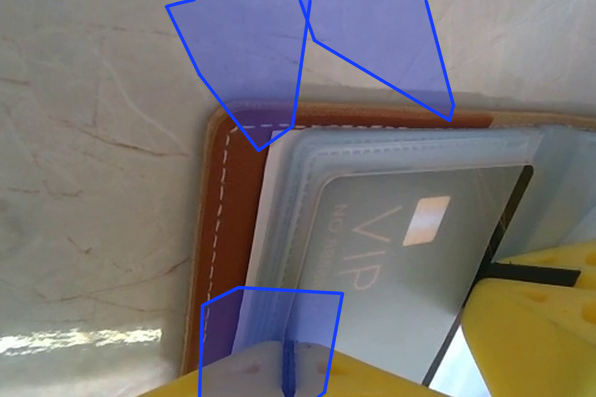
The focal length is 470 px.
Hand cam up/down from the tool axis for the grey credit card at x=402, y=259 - Up.
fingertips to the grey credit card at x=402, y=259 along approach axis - 1.4 centimetres.
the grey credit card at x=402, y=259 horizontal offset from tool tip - Right by 2.4 centimetres.
